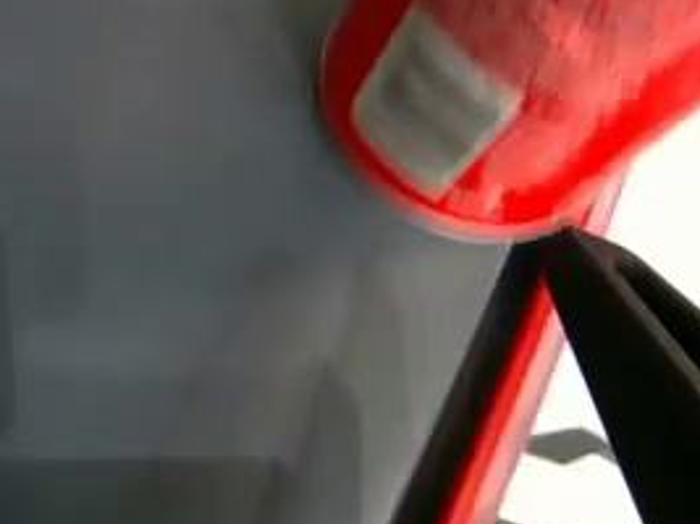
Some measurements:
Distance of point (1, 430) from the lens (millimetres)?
~143 mm

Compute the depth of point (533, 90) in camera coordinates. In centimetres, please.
~14.6 cm

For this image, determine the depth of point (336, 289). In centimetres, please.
~17.0 cm

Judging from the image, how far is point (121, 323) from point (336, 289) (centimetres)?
~4.2 cm

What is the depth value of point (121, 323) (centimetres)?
~15.6 cm

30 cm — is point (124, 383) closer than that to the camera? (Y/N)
Y

